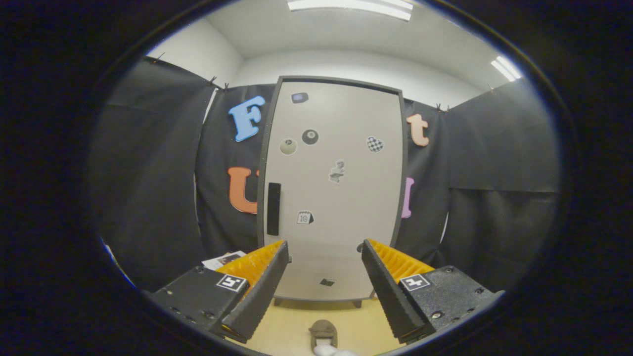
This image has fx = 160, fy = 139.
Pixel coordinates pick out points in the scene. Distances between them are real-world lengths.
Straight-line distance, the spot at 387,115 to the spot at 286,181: 350 millimeters.
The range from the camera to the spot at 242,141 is 909 millimeters.
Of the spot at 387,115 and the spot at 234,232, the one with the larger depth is the spot at 234,232.
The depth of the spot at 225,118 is 902 millimeters.
